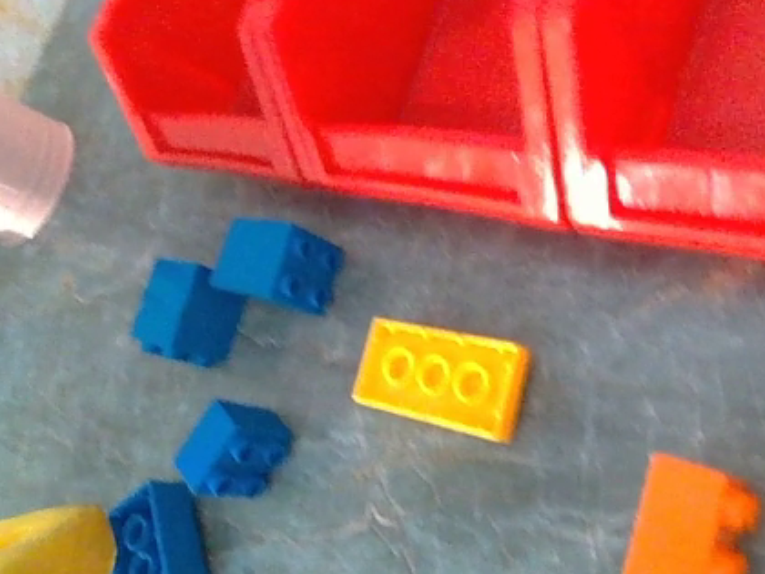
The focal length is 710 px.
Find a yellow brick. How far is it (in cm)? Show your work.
Location: (452, 379)
Edges: (430, 423), (453, 332)
Apparent size = √((453 - 430)² + (423 - 332)²) = 94 px
Physical size ≈ 3.2 cm
Depth = focal length · physical size / apparent size = 710 · 3.2 / 94 = 24.2 cm
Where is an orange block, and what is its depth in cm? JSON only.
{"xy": [683, 562], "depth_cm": 17.6}
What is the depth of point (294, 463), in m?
0.290
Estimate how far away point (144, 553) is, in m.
0.287
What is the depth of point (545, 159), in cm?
21.1
